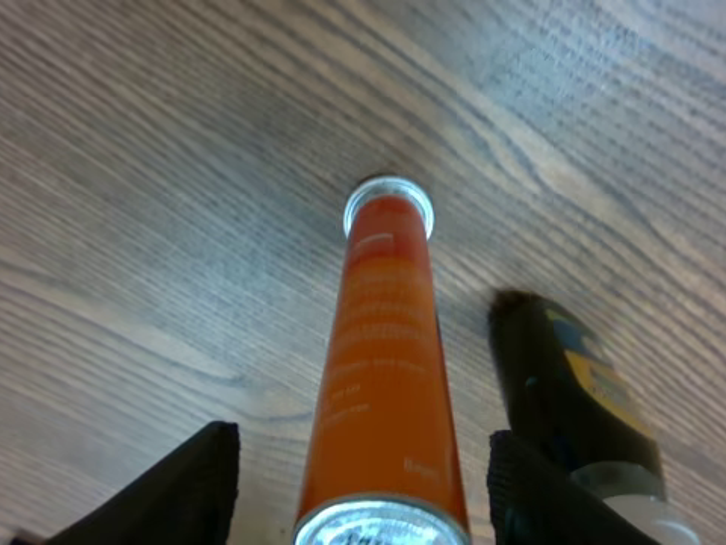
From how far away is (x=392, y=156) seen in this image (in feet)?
0.59

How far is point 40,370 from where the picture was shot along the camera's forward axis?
0.787 ft

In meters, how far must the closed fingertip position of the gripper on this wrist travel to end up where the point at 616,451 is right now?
0.09

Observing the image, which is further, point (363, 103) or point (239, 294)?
point (239, 294)

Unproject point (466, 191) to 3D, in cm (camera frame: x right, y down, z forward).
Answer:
(3.9, -3.0, 18.4)

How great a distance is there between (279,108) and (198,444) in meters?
0.13

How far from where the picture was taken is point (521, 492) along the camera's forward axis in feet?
0.25

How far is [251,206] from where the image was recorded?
0.19 meters

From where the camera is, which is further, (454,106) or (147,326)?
(147,326)

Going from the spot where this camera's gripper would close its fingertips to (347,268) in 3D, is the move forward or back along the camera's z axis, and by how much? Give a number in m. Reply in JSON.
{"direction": "forward", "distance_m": 0.051}

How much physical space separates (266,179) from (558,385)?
126mm

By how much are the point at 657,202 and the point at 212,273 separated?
17.7cm

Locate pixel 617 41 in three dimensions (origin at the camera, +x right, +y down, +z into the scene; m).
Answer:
(0.082, -0.075, 0.158)

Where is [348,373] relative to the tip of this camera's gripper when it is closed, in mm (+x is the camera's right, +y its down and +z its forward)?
(-2, -14, 2)

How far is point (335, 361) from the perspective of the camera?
0.10m

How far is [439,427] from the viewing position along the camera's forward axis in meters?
0.09

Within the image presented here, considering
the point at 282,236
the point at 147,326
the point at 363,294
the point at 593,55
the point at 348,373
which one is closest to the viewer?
the point at 348,373

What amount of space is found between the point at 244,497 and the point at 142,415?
7.5 cm

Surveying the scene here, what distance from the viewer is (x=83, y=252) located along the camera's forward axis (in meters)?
0.21

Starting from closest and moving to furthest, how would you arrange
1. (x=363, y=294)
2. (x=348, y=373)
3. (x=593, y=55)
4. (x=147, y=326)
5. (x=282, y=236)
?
(x=348, y=373) → (x=363, y=294) → (x=593, y=55) → (x=282, y=236) → (x=147, y=326)

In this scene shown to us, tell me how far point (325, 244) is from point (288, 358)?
0.06 meters

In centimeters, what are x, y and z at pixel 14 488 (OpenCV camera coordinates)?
(-20.5, 12.7, 28.5)

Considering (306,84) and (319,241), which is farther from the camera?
(319,241)

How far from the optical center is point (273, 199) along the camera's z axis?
191 mm

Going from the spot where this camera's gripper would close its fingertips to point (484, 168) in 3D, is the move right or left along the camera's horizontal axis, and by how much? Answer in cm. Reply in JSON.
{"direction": "right", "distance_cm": 4.6}

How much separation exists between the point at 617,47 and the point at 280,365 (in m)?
0.18

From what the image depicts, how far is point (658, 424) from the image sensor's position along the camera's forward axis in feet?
0.76
